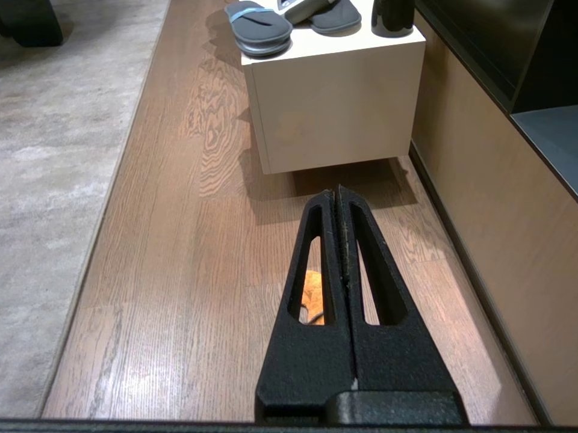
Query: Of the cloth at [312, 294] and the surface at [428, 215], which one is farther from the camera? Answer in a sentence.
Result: The surface at [428, 215] is further.
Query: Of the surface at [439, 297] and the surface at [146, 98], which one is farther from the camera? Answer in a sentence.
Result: The surface at [146, 98] is further.
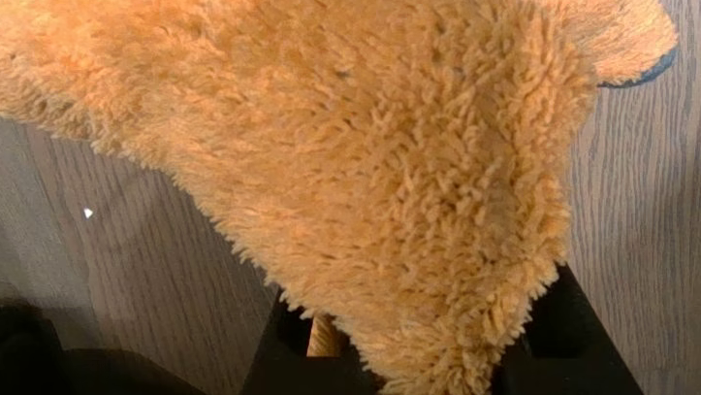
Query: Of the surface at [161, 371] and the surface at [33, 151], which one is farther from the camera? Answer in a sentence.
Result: The surface at [161, 371] is further.
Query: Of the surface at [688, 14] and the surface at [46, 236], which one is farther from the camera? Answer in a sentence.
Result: The surface at [46, 236] is further.
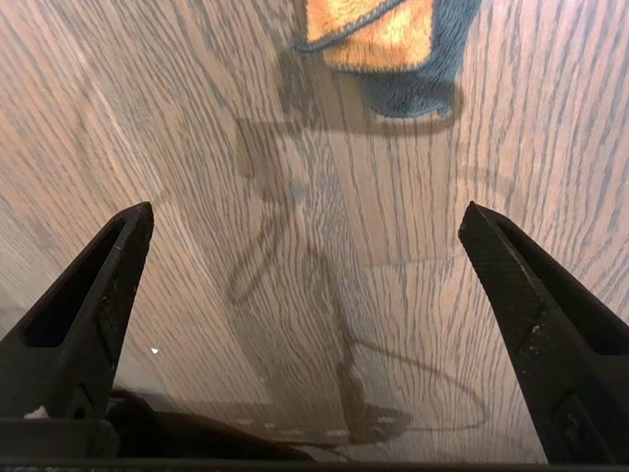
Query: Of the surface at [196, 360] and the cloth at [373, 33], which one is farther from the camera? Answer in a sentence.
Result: The surface at [196, 360] is further.
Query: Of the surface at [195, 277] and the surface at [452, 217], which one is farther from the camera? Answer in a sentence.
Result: The surface at [195, 277] is further.
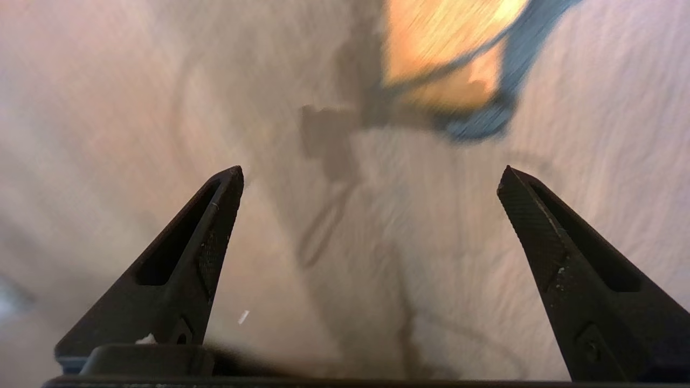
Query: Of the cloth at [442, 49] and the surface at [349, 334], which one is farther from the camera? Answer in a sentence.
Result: The surface at [349, 334] is further.
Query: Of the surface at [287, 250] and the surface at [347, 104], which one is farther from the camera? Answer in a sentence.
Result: The surface at [287, 250] is further.
